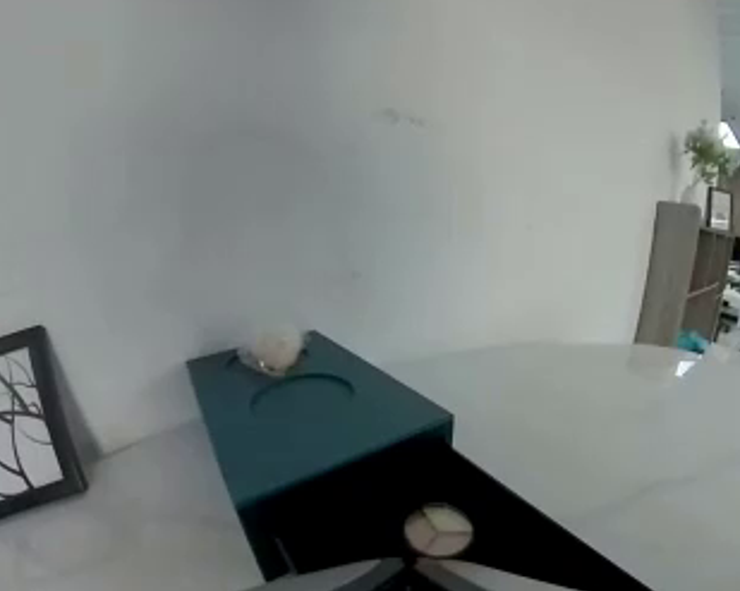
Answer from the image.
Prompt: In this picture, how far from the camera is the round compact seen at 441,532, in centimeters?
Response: Roughly 18cm.

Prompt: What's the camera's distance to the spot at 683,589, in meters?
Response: About 0.12m from the camera.

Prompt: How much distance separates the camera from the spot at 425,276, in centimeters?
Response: About 50cm.

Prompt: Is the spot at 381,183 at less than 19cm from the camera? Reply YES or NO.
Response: NO.

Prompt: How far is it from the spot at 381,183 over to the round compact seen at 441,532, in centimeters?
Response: Straight line: 38cm.

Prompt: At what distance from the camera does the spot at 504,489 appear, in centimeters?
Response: Looks like 18cm.

